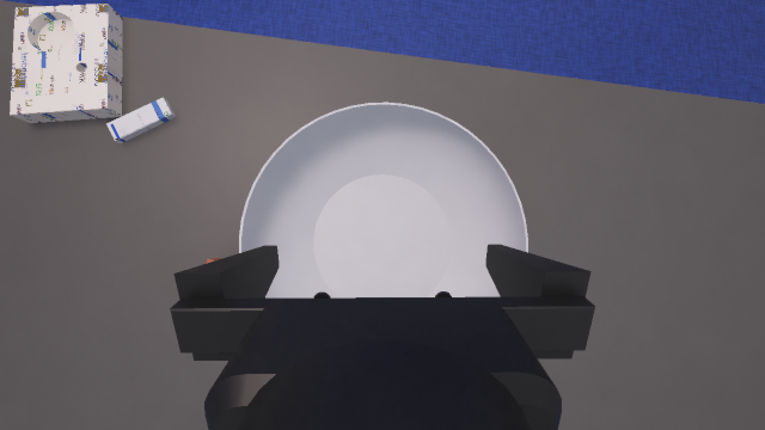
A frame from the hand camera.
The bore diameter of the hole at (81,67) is 10 mm.
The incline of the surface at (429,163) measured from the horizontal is 36°.
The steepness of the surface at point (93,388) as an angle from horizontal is 0°.
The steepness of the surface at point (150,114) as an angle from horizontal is 0°.
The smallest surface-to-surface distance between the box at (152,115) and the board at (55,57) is 6 mm.
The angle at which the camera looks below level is 82°.
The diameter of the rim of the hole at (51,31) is 42 mm.
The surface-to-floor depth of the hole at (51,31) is 9 mm.
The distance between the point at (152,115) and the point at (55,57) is 101 mm.
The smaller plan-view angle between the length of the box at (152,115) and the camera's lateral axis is 30°.
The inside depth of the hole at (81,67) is 7 mm.
